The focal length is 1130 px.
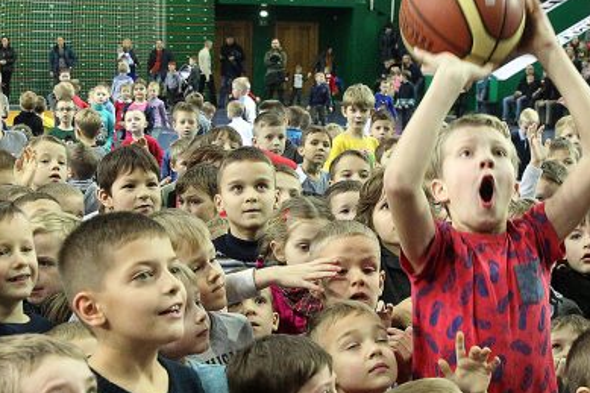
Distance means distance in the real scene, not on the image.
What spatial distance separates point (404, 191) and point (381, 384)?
0.63 metres

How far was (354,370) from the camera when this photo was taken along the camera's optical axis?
10.5ft

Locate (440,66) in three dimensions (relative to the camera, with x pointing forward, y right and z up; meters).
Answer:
(3.14, 0.41, 0.36)

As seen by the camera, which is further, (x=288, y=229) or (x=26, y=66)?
(x=26, y=66)

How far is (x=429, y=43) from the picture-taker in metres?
3.48

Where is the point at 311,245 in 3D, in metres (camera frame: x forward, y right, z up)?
(4.17, 0.06, -0.18)

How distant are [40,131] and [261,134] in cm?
389

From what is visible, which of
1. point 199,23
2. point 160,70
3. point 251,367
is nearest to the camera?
point 251,367

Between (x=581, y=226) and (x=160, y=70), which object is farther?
(x=160, y=70)

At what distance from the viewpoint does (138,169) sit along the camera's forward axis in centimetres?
535

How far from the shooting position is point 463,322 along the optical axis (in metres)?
3.05

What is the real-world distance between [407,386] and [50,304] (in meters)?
1.86

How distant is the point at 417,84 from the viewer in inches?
1094

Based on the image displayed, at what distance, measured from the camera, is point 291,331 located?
4.22m

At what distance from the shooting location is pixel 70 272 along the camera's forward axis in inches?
120

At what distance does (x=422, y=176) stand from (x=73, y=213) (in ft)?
9.29

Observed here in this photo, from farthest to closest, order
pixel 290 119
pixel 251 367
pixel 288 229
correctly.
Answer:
pixel 290 119 → pixel 288 229 → pixel 251 367

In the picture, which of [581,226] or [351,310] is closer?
[351,310]

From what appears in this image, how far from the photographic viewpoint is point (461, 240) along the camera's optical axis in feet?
10.2

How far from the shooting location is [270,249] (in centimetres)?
462

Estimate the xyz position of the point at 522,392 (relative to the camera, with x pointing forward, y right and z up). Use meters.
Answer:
(3.04, 0.62, -0.53)

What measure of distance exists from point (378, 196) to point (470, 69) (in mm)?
1880

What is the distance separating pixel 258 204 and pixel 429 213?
2.04 metres
